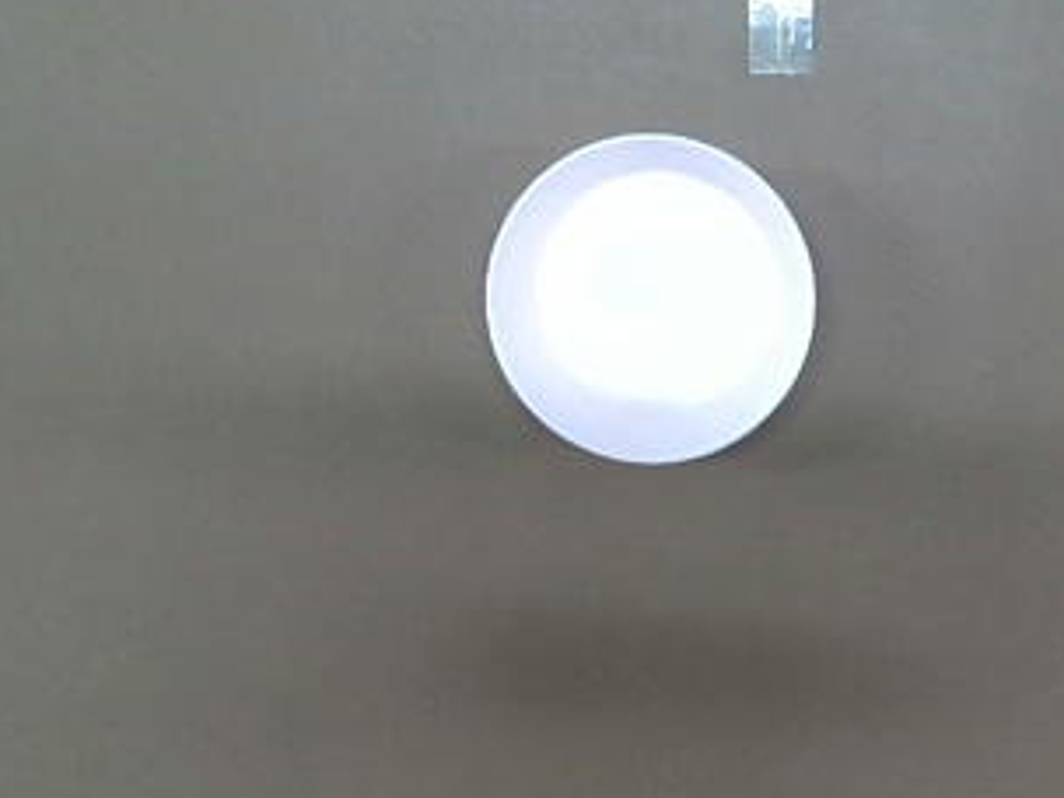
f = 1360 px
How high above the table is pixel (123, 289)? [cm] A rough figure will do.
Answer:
0cm.
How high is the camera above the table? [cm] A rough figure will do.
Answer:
53cm.
